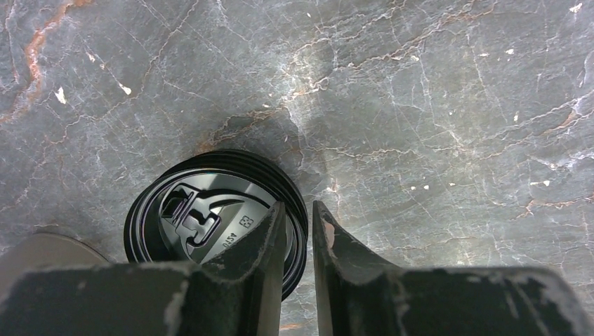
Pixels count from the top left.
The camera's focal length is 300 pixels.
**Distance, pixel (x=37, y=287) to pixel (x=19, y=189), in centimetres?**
28.0

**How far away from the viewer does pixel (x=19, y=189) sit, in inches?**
9.4

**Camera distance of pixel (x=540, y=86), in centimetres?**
13.9

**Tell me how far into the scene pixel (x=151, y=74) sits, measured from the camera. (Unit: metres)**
0.173

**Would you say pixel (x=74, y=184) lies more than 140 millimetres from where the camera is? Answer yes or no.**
yes

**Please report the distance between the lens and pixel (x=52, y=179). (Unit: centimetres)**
22.7

